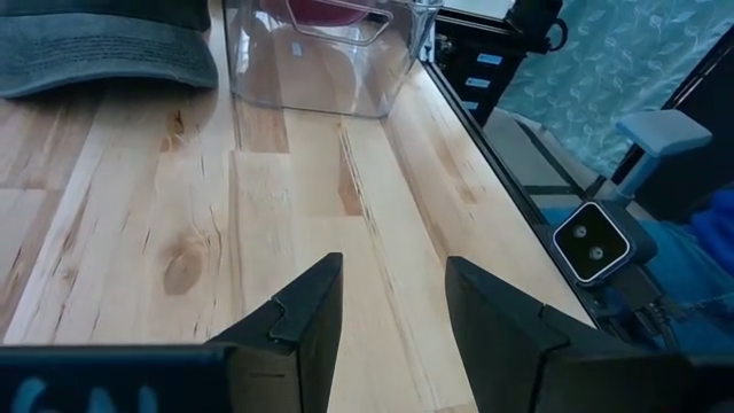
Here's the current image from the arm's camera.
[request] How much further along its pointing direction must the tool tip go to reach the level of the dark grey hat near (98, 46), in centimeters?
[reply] About 17.3 cm.
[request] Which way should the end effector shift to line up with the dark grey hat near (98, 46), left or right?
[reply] That's left.
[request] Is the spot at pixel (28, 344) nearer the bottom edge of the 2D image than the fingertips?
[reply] Yes.
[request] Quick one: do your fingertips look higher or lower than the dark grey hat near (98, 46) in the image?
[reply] The fingertips are lower in the image.
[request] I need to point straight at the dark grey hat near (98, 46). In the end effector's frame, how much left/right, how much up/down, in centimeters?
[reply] Shift 19.4 cm to the left and 7.4 cm up.
